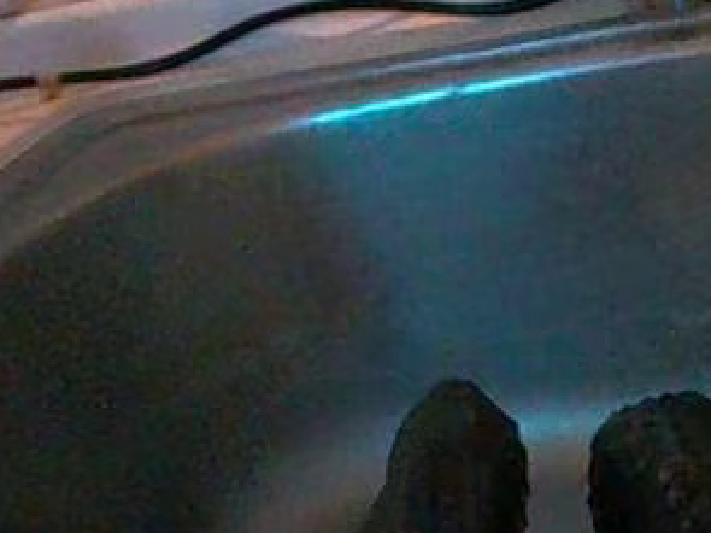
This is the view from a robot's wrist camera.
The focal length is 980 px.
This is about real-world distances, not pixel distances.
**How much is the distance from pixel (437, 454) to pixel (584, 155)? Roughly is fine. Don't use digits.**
Thirty centimetres.

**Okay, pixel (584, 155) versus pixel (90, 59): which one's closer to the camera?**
Pixel (584, 155).

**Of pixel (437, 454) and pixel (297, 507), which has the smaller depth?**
Pixel (437, 454).

